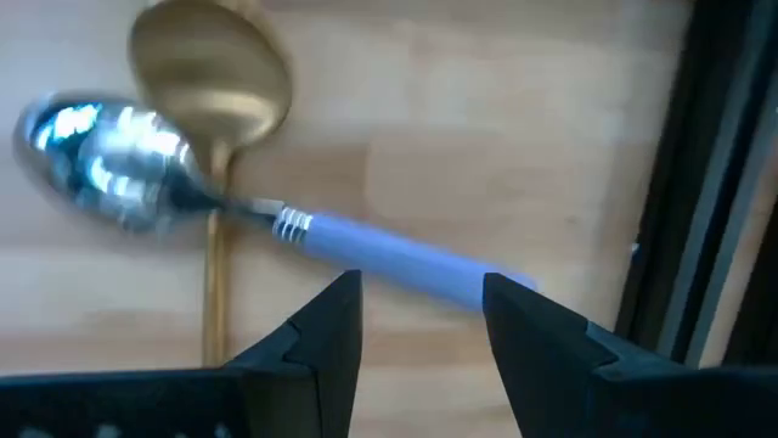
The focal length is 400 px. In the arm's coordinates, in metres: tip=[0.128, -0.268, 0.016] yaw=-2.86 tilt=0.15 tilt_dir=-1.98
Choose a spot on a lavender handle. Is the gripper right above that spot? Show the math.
Lavender handle: pixel (342, 241)
Spot straight below the gripper: (422, 259)
Error right in the image ~ -0.026 m
Error up in the image ~ 0.008 m
Image right, in the arm's axes = (cos(yaw), sin(yaw)) = (cos(-2.86), sin(-2.86)) = (-0.961, -0.278)
Image up, in the arm's axes = (-sin(yaw), cos(yaw)) = (0.278, -0.961)
Move = error right * image right + error up * image up = -0.026 * (-0.961, -0.278) + 0.008 * (0.278, -0.961) = (0.027, 0.000) m
Goal = tip + move = (0.128, -0.268) + (0.027, 0.000) = (0.155, -0.268) m
Distance to move = sqrt(0.027**2 + 0.000**2) = 0.027 m
Lined up (within 0.02 m)? 0.027 >= 0.02, so no
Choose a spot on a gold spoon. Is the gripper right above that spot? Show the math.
Gold spoon: pixel (207, 59)
Spot straight below the gripper: (422, 259)
Error right in the image ~ -0.061 m
Error up in the image ~ 0.060 m
Image right, in the arm's axes = (cos(yaw), sin(yaw)) = (cos(-2.86), sin(-2.86)) = (-0.961, -0.278)
Image up, in the arm's axes = (-sin(yaw), cos(yaw)) = (0.278, -0.961)
Move = error right * image right + error up * image up = -0.061 * (-0.961, -0.278) + 0.060 * (0.278, -0.961) = (0.075, -0.041) m
Goal = tip + move = (0.128, -0.268) + (0.075, -0.041) = (0.203, -0.309) m
Distance to move = sqrt(0.075**2 + (-0.041)**2) = 0.085 m
Lined up (within 0.02 m)? 0.085 >= 0.02, so no
